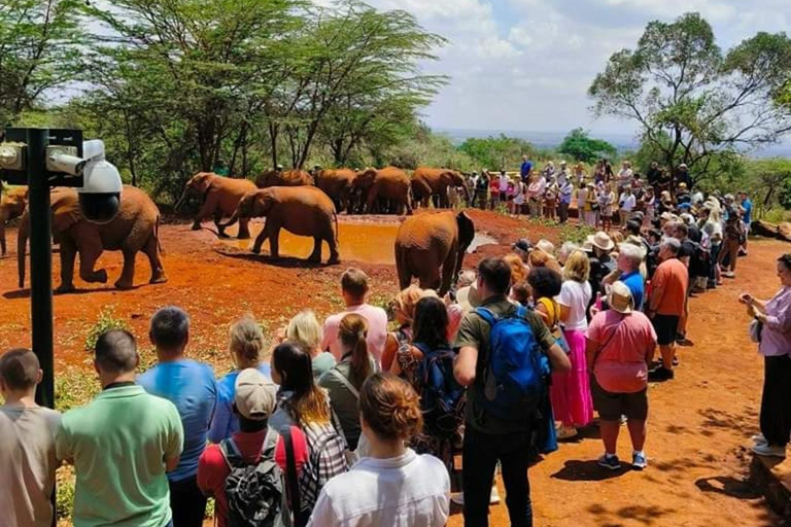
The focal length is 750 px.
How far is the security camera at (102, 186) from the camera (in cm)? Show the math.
Opposite edges: (102, 140), (93, 222)
Physical size: about 38.3 cm
Apparent size = sqrt((102 - 93)^2 + (222 - 140)^2) = 82 px
Distance from the camera = focal length * physical size / apparent size = 750 * 38.3 / 82 = 350.3 cm
